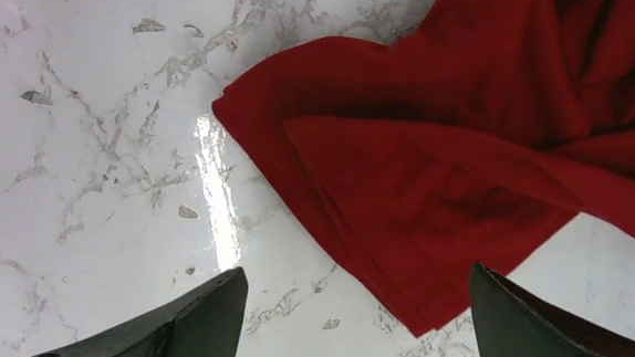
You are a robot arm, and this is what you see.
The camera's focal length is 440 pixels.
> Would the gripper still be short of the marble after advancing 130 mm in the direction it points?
no
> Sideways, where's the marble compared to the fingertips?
116 mm left
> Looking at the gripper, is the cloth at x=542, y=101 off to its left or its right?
right
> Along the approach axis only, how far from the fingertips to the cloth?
about 114 mm
